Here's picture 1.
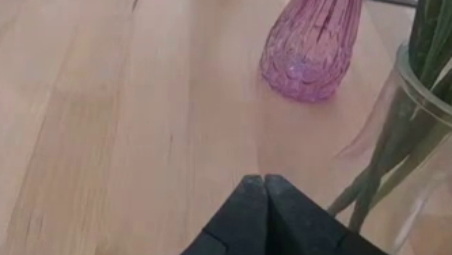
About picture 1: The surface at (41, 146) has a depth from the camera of 26.6 cm.
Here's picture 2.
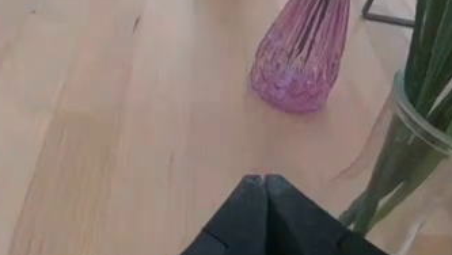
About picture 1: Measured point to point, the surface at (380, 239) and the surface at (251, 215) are 14.9 cm apart.
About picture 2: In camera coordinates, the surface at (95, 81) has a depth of 33.0 cm.
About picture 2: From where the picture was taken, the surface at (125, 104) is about 31.9 cm away.
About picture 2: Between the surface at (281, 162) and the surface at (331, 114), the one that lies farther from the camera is the surface at (331, 114).
